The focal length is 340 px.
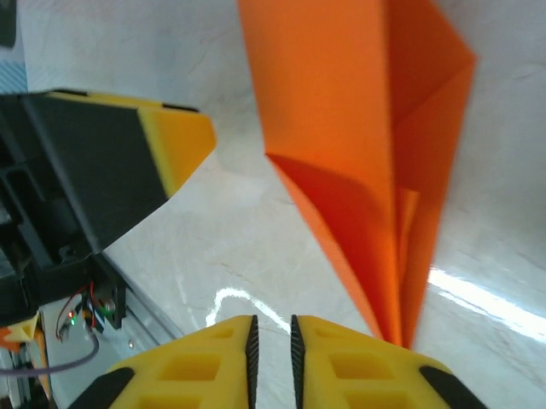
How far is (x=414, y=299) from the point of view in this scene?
5.53 inches

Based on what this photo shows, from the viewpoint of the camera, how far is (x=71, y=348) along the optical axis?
0.583m

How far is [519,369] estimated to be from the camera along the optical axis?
0.393 ft

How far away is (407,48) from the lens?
4.93 inches

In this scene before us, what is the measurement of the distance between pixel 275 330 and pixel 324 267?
0.063 meters

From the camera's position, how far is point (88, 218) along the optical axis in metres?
0.124

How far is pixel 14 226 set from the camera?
5.11 inches

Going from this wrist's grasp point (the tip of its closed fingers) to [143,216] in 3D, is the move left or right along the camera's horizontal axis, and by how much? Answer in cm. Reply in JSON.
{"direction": "left", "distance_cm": 5.1}

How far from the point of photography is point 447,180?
12.6 cm

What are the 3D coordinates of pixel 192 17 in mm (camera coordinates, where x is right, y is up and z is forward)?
(-49, 122, 215)

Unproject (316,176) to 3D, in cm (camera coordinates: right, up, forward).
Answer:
(2.3, 1.4, 16.4)

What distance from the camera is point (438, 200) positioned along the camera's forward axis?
12.8 cm

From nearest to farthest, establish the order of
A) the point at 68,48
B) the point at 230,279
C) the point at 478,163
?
the point at 478,163
the point at 230,279
the point at 68,48

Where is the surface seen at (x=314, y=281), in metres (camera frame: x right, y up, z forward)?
(0.024, -0.041, 0.180)

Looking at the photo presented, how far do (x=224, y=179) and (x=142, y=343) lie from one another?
24.3cm

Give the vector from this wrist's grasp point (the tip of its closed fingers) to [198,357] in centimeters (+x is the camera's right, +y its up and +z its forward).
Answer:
(-1.6, 0.3, -2.3)

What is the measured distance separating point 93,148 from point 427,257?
13.4 cm

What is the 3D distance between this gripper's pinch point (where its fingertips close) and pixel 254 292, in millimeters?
127

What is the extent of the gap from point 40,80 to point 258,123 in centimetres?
44.8

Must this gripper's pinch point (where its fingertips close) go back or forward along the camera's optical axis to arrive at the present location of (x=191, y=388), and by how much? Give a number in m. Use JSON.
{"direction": "back", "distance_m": 0.036}

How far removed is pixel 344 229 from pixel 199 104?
133 mm

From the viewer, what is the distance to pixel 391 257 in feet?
0.459

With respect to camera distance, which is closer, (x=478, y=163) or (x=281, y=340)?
(x=478, y=163)

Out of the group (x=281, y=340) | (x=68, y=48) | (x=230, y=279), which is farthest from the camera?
(x=68, y=48)

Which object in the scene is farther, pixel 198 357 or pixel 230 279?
pixel 230 279

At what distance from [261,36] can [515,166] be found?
129mm

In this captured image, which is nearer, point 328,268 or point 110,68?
point 328,268
